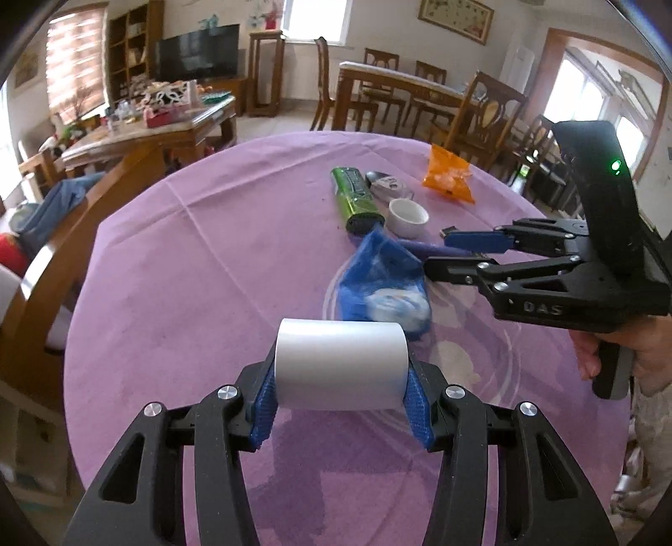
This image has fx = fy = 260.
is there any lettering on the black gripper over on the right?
yes, it has the letters "das" on it in a light colour.
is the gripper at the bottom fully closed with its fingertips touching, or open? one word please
open
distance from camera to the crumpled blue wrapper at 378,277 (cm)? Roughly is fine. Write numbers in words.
Sixteen centimetres.
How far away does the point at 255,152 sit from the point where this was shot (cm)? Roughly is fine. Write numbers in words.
Twenty-seven centimetres.
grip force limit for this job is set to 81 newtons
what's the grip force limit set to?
81 newtons
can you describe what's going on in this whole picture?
a gripper in the foreground is holding a white cylinder over a round table with a pinkish purple cover. some wrappers, a green can-like item and a small white cup sit on the table, and a second black gripper held by a hand comes in from the right. behind it is a bright room with wooden chairs, tables and a tv.
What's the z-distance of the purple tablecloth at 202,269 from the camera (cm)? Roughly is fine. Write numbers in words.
Seventeen centimetres.
